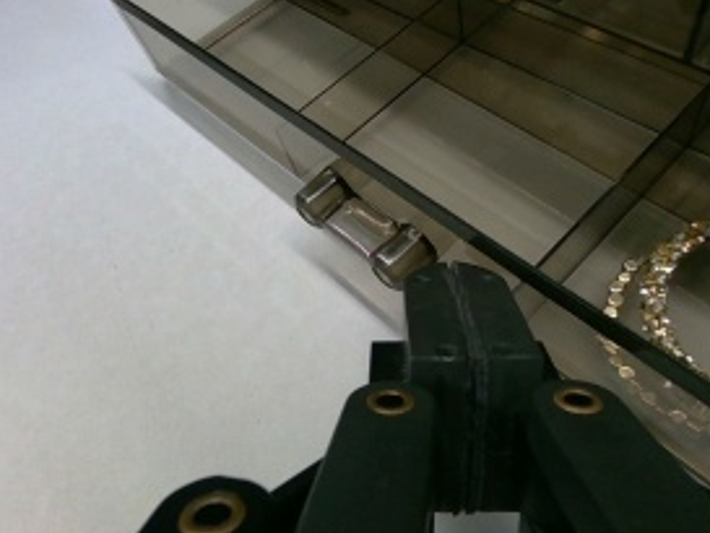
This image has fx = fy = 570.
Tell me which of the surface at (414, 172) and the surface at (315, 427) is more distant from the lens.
It's the surface at (414, 172).
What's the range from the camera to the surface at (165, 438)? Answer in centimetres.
The surface at (165, 438) sits about 12.6 cm away.
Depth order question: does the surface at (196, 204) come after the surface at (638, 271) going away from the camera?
yep
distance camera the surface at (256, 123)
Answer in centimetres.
About 16.0 cm.
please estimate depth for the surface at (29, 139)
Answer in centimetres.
I'd estimate 19.8 cm.
